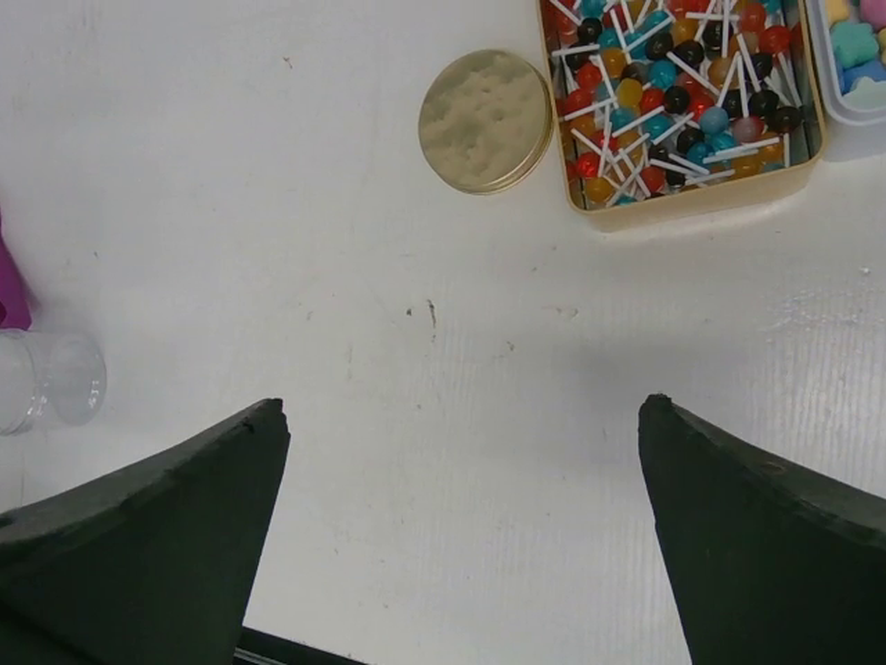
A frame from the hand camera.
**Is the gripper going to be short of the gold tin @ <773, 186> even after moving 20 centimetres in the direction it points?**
no

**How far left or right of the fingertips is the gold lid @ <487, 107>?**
My estimate is 1.4 centimetres to the right.

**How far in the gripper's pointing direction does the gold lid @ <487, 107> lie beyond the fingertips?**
Approx. 24.6 centimetres.

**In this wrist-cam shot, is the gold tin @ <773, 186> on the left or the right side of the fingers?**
The answer is right.

